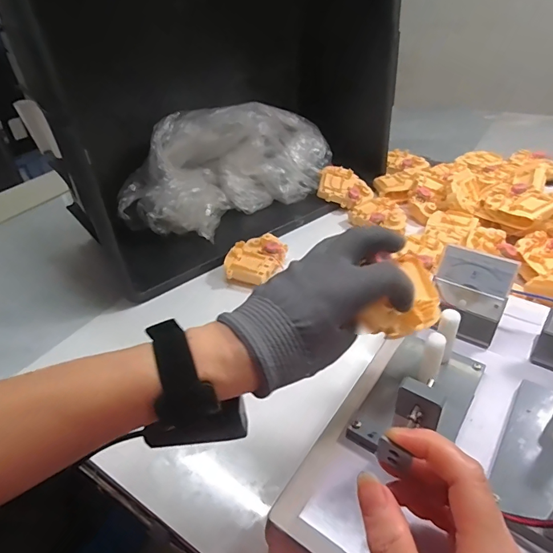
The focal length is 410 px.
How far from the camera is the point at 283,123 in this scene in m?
0.713

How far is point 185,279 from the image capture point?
1.924ft

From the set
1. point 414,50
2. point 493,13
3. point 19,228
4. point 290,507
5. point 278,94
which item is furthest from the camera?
point 414,50

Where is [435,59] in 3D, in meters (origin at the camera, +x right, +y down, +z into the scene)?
(0.865, -1.180, 2.261)

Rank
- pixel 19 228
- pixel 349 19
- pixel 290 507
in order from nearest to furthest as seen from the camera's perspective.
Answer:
pixel 290 507
pixel 349 19
pixel 19 228

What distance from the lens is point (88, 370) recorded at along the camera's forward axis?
0.240 meters

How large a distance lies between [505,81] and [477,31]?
0.302 metres

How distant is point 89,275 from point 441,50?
7.629ft

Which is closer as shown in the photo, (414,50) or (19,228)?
(19,228)

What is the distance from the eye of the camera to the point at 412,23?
7.107 feet

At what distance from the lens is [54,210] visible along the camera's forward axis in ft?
2.518

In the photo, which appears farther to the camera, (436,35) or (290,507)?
(436,35)

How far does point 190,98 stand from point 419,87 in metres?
2.082

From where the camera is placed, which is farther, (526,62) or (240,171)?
(526,62)

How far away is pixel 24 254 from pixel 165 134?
315mm

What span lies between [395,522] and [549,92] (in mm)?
2603

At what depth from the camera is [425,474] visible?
0.239 m

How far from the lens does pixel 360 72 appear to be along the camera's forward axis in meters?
0.696

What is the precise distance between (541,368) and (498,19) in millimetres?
2334

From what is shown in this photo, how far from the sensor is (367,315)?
294 millimetres

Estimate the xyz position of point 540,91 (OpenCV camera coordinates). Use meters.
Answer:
(1.370, -0.960, 2.168)

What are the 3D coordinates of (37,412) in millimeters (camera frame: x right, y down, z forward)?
(-132, 75, 226)

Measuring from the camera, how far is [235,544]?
0.328 meters
